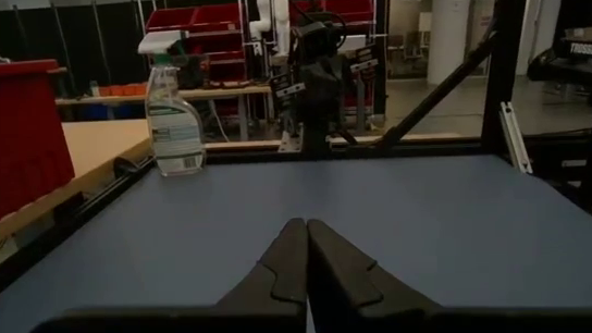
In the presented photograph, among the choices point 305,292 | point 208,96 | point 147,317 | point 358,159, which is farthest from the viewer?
point 208,96

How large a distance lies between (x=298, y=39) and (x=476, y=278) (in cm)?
42.7

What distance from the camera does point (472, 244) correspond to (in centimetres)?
44.6

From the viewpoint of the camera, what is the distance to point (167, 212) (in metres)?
0.572

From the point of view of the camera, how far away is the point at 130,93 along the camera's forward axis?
11.460ft

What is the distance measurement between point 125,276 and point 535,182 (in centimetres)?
66.5

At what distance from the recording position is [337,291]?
7.2 cm

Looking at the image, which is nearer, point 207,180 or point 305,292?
point 305,292

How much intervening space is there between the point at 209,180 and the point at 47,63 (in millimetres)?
335

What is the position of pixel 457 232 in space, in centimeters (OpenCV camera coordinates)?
(21.5, 8.8, 47.4)

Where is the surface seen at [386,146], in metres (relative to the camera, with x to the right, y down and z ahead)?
(0.202, -0.044, 0.798)

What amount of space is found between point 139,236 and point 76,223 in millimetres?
119

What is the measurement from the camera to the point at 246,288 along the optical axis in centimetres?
6.4

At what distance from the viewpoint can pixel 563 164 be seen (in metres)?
0.763

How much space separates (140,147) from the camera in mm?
861

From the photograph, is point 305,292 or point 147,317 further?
point 305,292

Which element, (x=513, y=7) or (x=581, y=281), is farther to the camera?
(x=513, y=7)

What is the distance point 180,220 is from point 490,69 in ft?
2.156

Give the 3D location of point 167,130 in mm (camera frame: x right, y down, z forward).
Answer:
(-258, -73, 696)

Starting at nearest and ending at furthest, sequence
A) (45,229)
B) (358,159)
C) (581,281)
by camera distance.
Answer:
(581,281) → (45,229) → (358,159)

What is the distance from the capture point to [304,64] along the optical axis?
0.582 meters

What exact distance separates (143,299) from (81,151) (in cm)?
58.3

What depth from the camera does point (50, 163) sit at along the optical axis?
0.570 metres
